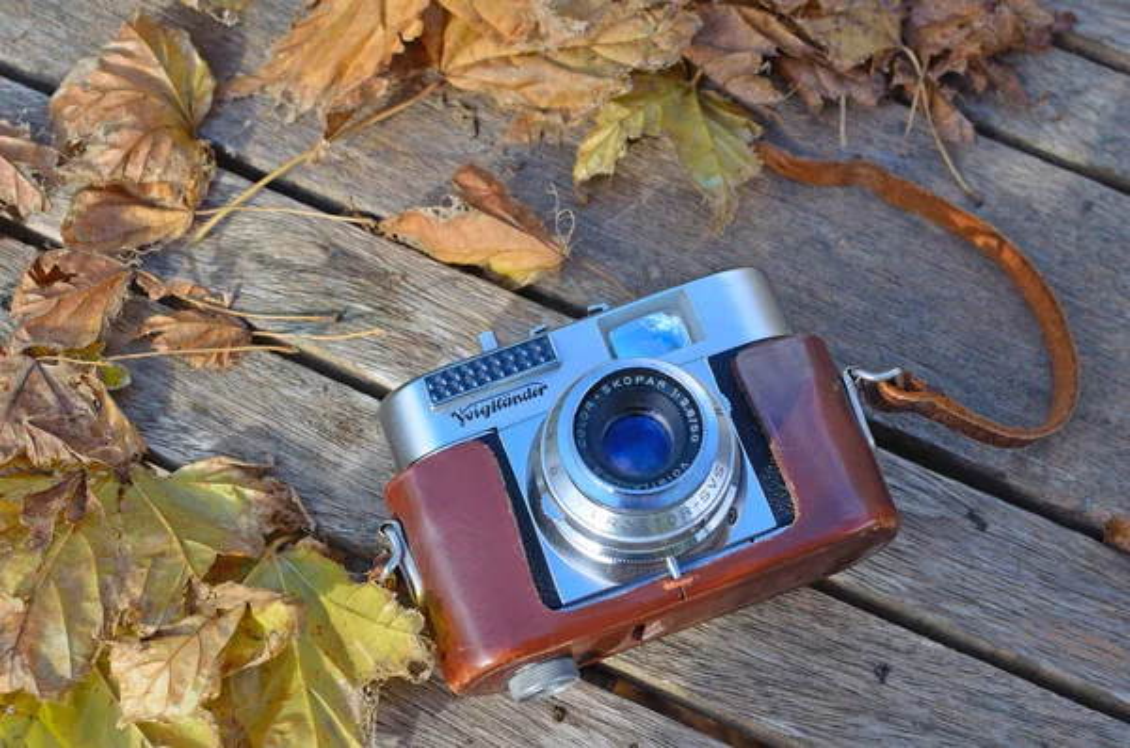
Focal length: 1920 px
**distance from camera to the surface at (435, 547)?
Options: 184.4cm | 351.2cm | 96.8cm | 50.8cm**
50.8cm

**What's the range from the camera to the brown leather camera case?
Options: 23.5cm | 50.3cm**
50.3cm

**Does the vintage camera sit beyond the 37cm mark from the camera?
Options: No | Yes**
Yes

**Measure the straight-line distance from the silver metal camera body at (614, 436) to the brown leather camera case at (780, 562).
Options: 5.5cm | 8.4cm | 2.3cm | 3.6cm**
5.5cm

